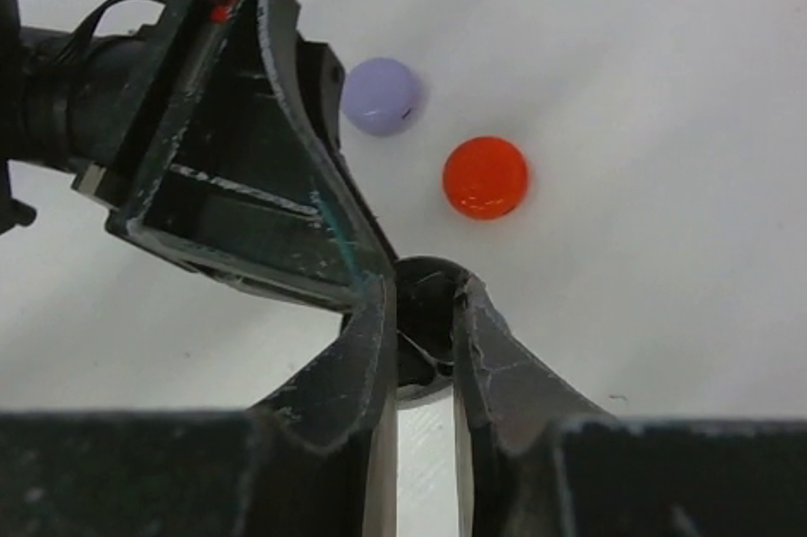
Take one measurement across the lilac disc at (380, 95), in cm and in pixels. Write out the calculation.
Actual size ≈ 4.9 cm
Edges: (368, 133), (393, 60)
Size in the image = √((393 - 368)² + (133 - 60)²) = 77 px
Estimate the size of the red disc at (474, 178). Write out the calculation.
Actual size ≈ 4.7 cm
Edges: (443, 178), (527, 178)
Size in the image = 527 - 443 = 84 px
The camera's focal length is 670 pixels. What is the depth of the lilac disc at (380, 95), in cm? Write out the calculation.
Distance = focal length × actual size / size in the image = 670 × 4.9 / 77 = 42.6 cm
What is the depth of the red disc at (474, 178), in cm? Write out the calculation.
Distance = focal length × actual size / size in the image = 670 × 4.7 / 84 = 37.5 cm
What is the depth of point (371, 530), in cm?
7.0
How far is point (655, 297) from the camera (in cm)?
34.6
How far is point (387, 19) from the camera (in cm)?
45.4
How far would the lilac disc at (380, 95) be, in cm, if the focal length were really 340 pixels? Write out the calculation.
Distance = focal length × actual size / size in the image = 340 × 4.9 / 77 = 21.6 cm
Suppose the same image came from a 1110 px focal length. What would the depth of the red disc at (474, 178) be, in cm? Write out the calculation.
Distance = focal length × actual size / size in the image = 1110 × 4.7 / 84 = 62.1 cm
